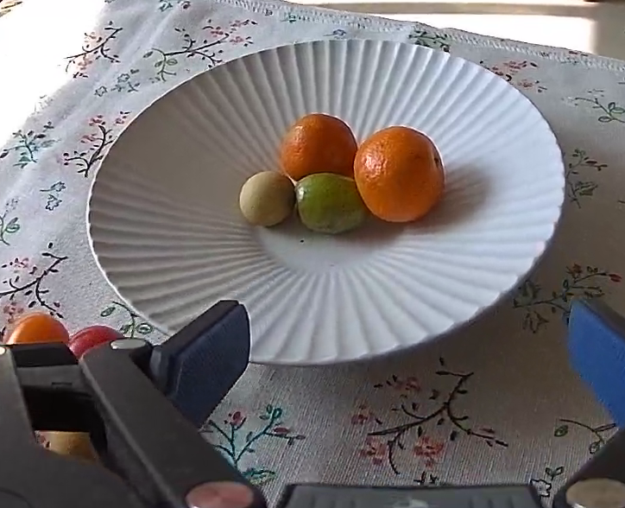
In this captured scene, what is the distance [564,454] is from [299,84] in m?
0.235

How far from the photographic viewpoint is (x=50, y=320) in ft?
0.858

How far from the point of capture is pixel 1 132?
392mm

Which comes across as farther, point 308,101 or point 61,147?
point 61,147

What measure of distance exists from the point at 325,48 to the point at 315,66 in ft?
0.043

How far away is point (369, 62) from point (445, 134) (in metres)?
0.066

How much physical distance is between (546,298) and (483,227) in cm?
4.6

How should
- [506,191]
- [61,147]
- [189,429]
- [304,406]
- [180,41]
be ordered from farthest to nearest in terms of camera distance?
[180,41] → [61,147] → [506,191] → [304,406] → [189,429]

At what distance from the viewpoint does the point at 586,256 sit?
0.929 ft

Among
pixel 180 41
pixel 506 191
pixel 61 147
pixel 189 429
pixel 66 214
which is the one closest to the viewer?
pixel 189 429

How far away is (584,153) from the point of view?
1.088 ft

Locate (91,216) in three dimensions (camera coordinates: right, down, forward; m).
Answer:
(-0.098, -0.014, 0.273)

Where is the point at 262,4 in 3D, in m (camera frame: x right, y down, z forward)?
(-0.041, -0.186, 0.460)

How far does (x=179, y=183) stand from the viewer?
0.311 metres

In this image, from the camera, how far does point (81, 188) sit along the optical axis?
0.348 m

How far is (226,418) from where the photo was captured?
9.82 inches

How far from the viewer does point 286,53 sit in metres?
0.353

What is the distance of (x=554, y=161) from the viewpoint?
0.856ft

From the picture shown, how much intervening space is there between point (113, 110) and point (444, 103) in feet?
0.709

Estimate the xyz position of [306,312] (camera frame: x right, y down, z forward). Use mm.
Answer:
(-3, 23, 250)

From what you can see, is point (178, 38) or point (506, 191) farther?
point (178, 38)

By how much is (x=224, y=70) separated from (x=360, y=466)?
22.5 centimetres

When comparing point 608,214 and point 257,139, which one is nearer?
point 608,214
